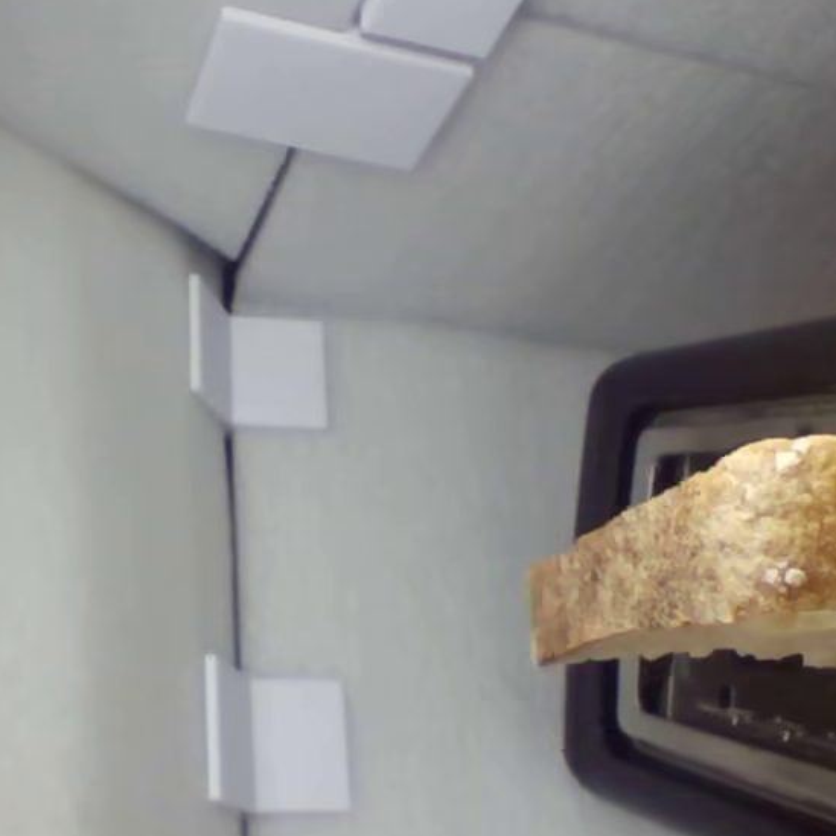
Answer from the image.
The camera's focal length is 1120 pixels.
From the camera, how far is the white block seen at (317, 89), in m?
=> 0.562 meters
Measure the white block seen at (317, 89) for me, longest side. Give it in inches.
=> 5.0 inches
